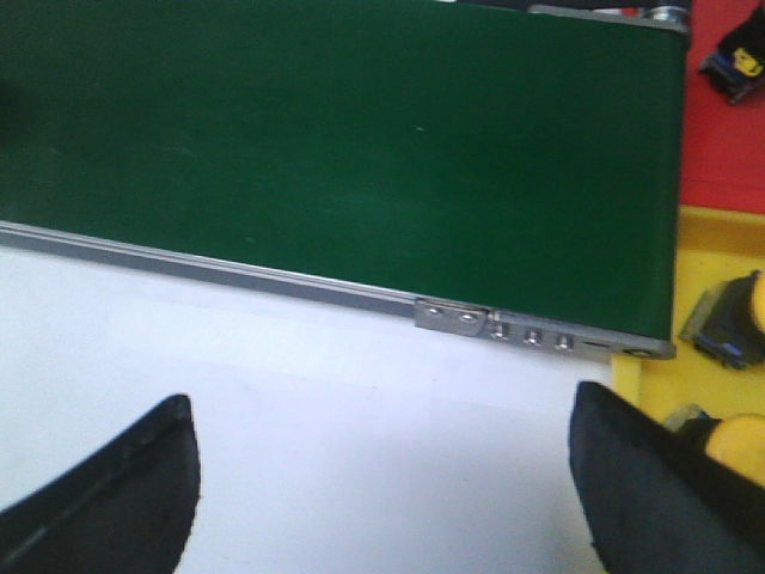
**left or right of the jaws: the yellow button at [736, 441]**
That's right.

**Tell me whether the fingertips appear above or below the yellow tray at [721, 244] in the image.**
In the image, the fingertips are below the yellow tray at [721, 244].

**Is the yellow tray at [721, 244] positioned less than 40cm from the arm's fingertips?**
yes

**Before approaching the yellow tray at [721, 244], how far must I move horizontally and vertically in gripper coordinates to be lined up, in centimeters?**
Go 18.3cm right and 2.8cm down.

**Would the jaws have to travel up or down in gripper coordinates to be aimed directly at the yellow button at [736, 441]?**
It's down.

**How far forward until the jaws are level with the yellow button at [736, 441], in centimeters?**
Estimated 10.0cm.

